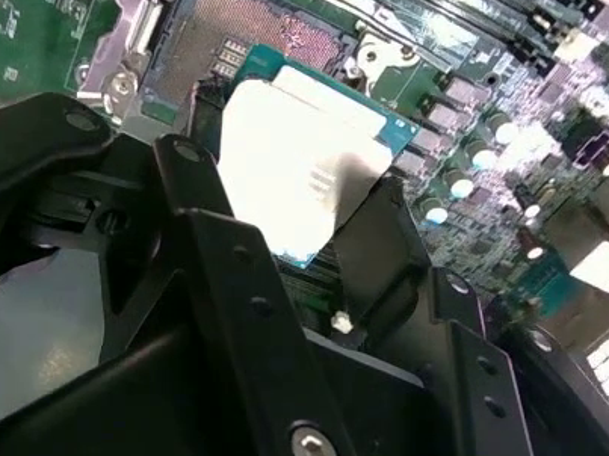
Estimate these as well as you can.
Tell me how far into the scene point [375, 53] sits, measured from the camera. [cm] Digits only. 19.8
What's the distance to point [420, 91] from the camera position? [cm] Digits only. 21.3
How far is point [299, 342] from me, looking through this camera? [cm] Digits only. 7.8
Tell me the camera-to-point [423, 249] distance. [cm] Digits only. 13.5
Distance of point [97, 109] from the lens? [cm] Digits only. 20.3
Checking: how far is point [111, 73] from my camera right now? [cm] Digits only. 19.2
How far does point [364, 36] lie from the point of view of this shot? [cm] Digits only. 19.6
